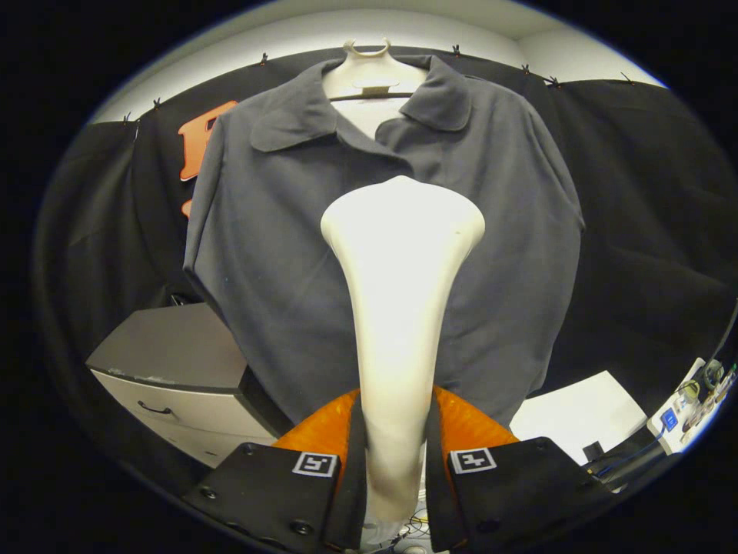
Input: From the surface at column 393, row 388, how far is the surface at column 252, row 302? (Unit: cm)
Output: Around 21.2 cm.
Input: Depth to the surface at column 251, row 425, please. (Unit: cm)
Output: Its depth is about 30.9 cm.
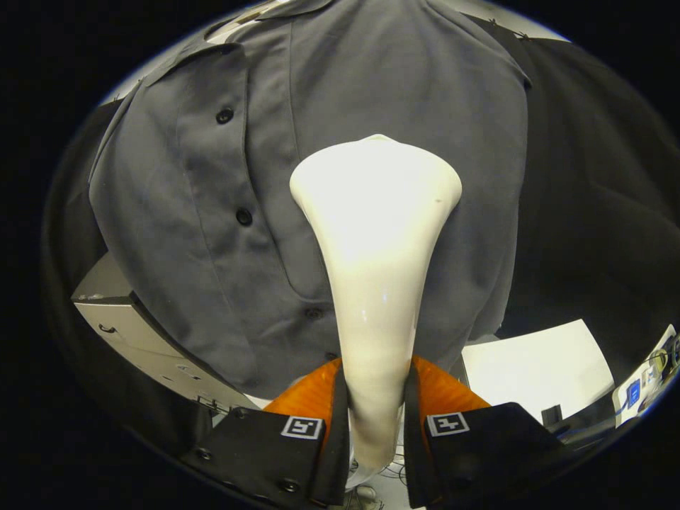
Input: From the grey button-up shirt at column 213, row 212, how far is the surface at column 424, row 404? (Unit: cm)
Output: Around 21.5 cm.
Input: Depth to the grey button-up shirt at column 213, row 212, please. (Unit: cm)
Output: Its depth is about 17.7 cm.
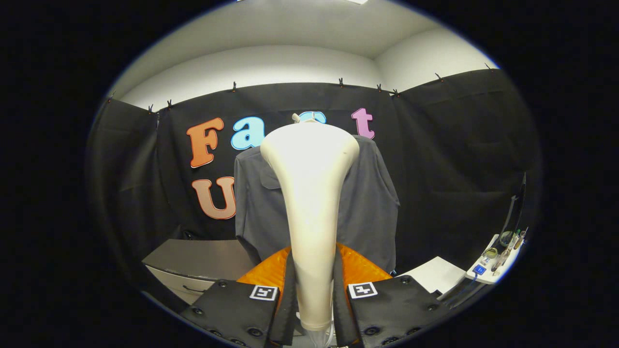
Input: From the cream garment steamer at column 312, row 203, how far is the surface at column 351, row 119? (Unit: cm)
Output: Around 116.7 cm.
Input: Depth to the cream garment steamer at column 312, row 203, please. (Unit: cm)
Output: Its depth is about 11.1 cm.
